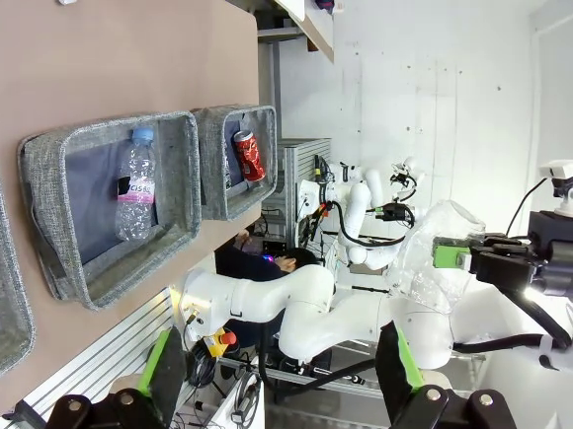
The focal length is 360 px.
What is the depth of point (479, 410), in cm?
8.4
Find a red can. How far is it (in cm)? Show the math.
Location: (253, 170)
Endpoints: (242, 131), (256, 181)
Size in the image = sqrt((256 - 242)^2 + (181 - 131)^2) = 52 px
Actual size ≈ 13.2 cm
Distance = focal length * actual size / size in the image = 360 * 13.2 / 52 = 91.4 cm
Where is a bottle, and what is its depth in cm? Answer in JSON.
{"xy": [134, 201], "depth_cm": 49.8}
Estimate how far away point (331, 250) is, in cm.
253.5
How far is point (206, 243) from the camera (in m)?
0.80
